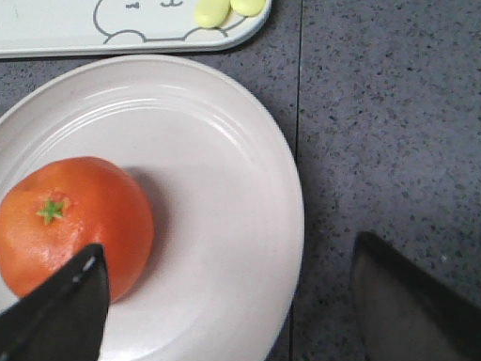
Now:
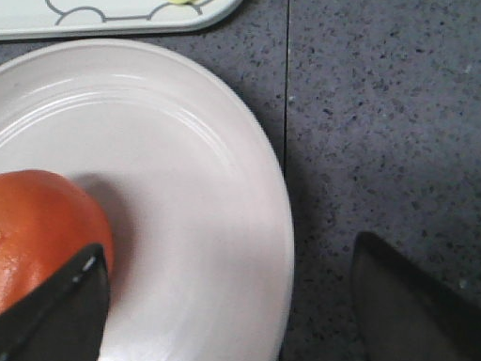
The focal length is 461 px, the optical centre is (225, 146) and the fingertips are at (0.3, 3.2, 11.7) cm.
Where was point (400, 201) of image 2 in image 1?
[393, 192]
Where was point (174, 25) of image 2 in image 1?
[203, 46]
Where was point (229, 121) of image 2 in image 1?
[252, 122]
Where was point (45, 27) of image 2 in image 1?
[94, 46]
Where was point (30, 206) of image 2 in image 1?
[93, 182]
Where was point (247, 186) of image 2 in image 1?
[265, 177]
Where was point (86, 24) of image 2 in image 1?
[130, 44]
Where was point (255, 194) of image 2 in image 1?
[272, 182]
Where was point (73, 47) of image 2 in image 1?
[120, 61]
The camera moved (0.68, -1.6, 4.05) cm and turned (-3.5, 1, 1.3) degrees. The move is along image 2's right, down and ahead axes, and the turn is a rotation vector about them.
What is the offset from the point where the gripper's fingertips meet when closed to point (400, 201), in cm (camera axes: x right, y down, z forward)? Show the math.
In image 1: (393, 192)
Lens distortion: small
Without the rotation = (393, 192) rotated by (3.5, -1, -1.3) degrees = (384, 160)
Shift in y = 160 - 201 = -41 px
Pixels from centre = 160 - 146 = 14 px
Depth = (focal length × move down - pixels from centre × move ahead) / shift = (461 × (-1.6) - 14 × 4.05) / (-41) = (-737.6 - 56.7) / (-41) = -794.3 / (-41) = 19.4 cm
Right of the camera = (x - centre x) × depth / focal length = (400 - 225) × 19.4 / 461 = 7.4 cm
Down from the camera = (y - centre y) × depth / focal length = (201 - 146) × 19.4 / 461 = 2.3 cm
Offset = (right, down, depth) - fingertips = (7.4, 2.3, 19.4) - (0.3, 3.2, 11.7) = (7.1, -0.9, 7.7) cm
Would the fingertips close on that exact spot? no
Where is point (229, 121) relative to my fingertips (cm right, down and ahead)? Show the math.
In image 1: (252, 122)
Lens distortion: small
Without the rotation = (252, 122) rotated by (3.5, -1, -1.3) degrees = (243, 93)
Shift in y = 93 - 121 = -28 px
Pixels from centre = 93 - 146 = -53 px
Depth = (focal length × move down - pixels from centre × move ahead) / shift = (461 × (-1.6) - (-53) × 4.05) / (-28) = (-737.6 - (-214.65)) / (-28) = -522.95 / (-28) = 18.7 cm
Right of the camera = (x - centre x) × depth / focal length = (229 - 225) × 18.7 / 461 = 0.2 cm
Down from the camera = (y - centre y) × depth / focal length = (121 - 146) × 18.7 / 461 = -1.0 cm
Offset = (right, down, depth) - fingertips = (0.2, -1.0, 18.7) - (0.3, 3.2, 11.7) = (-0.1, -4.2, 7.0) cm
Would the fingertips close on that exact spot? no
